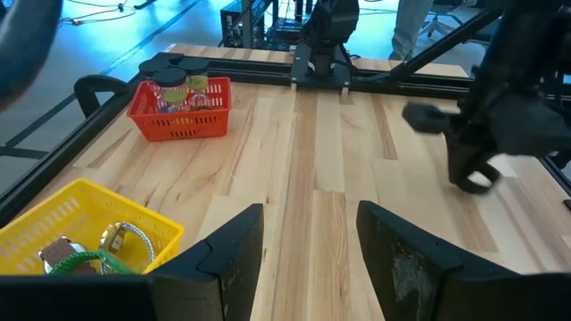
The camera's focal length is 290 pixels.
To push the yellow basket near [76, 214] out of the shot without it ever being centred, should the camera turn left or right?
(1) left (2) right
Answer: 2
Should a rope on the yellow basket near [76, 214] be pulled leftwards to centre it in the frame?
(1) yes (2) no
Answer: 2
